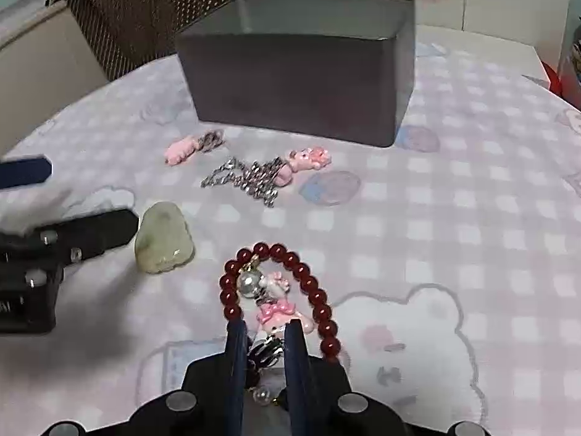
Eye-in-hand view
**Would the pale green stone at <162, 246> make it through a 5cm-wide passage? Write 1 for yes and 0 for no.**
1

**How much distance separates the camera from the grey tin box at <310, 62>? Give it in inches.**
7.6in

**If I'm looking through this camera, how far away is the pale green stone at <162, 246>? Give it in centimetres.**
18.6cm

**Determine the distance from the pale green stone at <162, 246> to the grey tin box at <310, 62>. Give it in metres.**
0.126m

